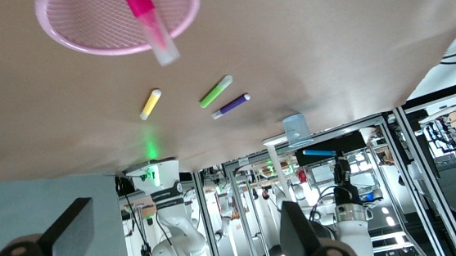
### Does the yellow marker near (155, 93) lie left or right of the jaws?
Left.

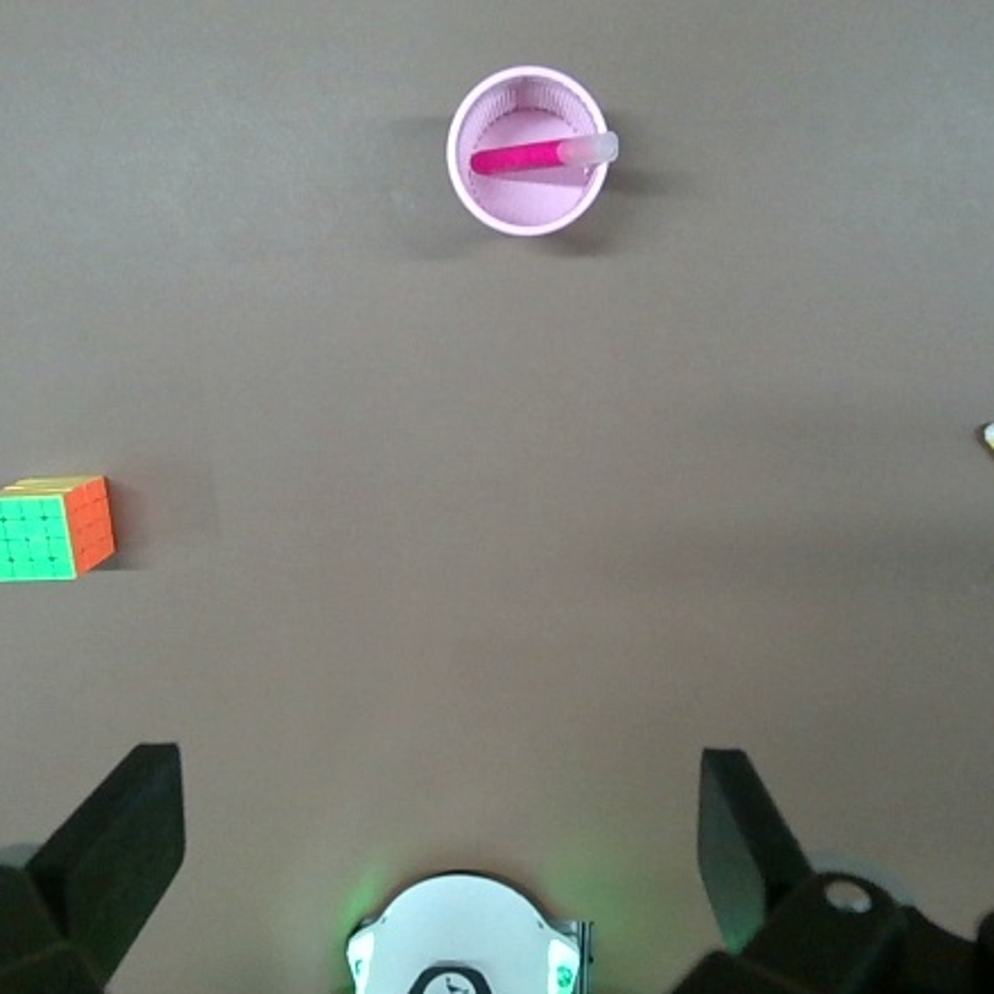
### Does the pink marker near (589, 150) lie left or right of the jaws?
Right.

